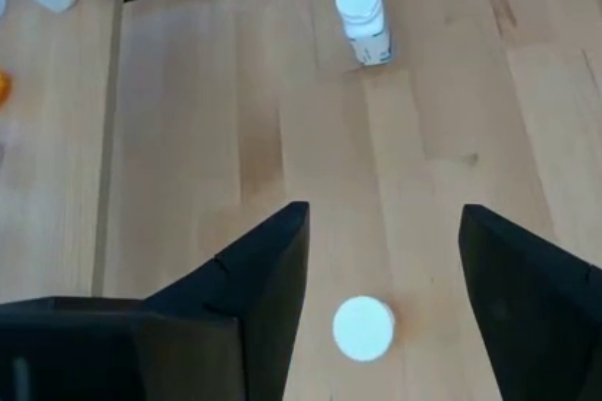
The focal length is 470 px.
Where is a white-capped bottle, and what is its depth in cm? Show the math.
Position in the image: (361, 9)
Edges: (344, 27), (383, 17)
Size in the image = sqrt((383 - 344)**2 + (27 - 17)**2) = 40 px
Real size ~ 3.7 cm
Distance = focal length * real size / size in the image = 470 * 3.7 / 40 = 43.5 cm
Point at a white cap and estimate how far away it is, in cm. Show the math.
Position in the image: (363, 319)
Edges: (363, 297), (363, 361)
Size in the image = 361 - 297 = 64 px
Real size ~ 4.4 cm
Distance = focal length * real size / size in the image = 470 * 4.4 / 64 = 32.3 cm
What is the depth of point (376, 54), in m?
0.47
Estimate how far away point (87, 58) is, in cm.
38.9
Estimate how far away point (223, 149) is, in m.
0.50
